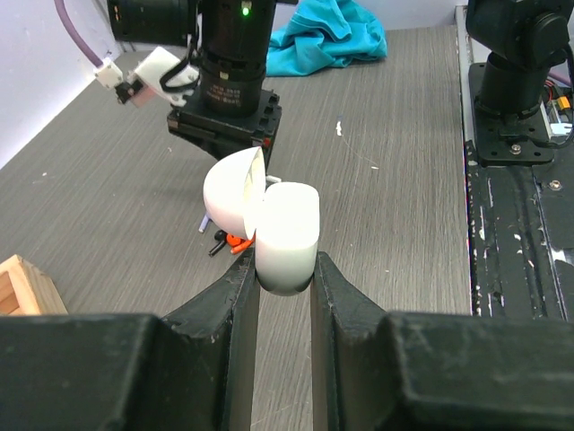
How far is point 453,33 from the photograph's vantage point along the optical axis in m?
0.567

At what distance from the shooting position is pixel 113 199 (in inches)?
18.47

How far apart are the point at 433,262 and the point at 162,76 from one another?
11.56 inches

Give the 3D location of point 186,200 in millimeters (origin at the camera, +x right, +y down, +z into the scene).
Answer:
(-126, -20, 439)

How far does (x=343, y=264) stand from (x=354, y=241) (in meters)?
0.029

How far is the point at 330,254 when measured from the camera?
0.346 meters

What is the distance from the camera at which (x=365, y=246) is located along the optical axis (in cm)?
34.4

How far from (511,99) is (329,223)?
245 mm

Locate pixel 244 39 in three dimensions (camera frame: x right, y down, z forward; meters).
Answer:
(-0.032, -0.134, 0.265)

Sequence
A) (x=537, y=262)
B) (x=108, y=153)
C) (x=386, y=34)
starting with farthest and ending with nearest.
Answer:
1. (x=386, y=34)
2. (x=108, y=153)
3. (x=537, y=262)

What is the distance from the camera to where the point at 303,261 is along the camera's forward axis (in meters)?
0.109

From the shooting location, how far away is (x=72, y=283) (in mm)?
389

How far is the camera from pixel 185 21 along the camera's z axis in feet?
0.816

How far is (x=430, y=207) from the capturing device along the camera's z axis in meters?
0.358

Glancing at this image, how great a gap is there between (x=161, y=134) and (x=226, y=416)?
1.751 ft

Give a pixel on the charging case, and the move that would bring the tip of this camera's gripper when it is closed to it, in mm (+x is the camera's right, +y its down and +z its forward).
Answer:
(289, 220), offset (3, -16, -38)

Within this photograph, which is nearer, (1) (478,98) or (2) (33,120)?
(1) (478,98)

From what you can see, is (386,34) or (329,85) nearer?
(329,85)
